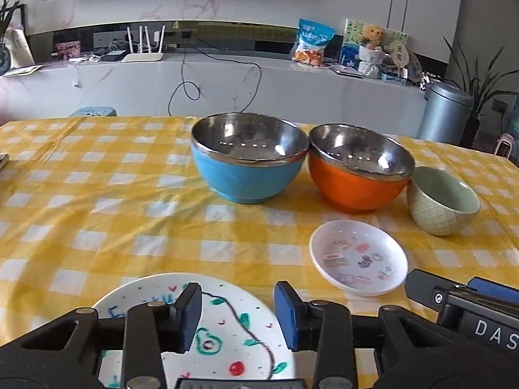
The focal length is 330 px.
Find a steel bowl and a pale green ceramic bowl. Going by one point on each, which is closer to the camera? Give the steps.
Steel bowl: pixel (250, 145), depth ≈ 37.3 cm
Pale green ceramic bowl: pixel (437, 218), depth ≈ 30.3 cm
Comparison: 30.3 < 37.3
Closer: pale green ceramic bowl
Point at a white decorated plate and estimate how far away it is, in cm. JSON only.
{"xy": [237, 343], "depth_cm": 20.5}
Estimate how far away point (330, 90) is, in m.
1.480
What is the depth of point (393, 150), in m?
0.362
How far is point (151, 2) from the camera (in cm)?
139.5
